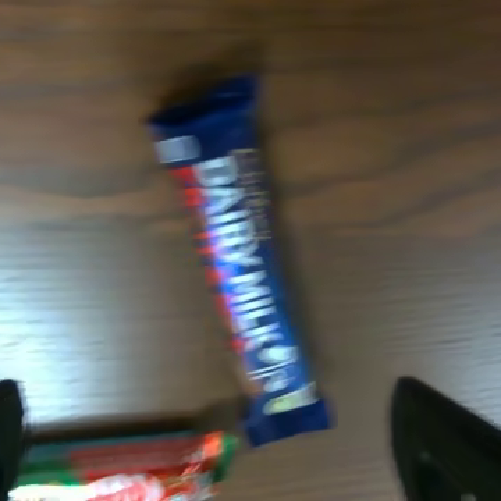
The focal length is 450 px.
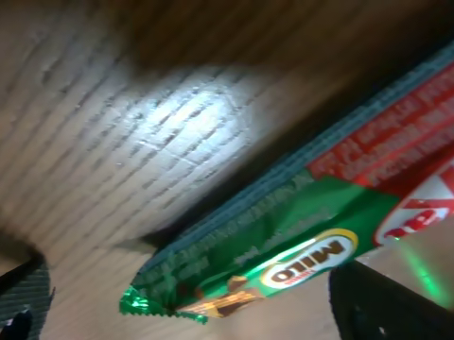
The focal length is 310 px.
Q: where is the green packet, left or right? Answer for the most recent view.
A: right
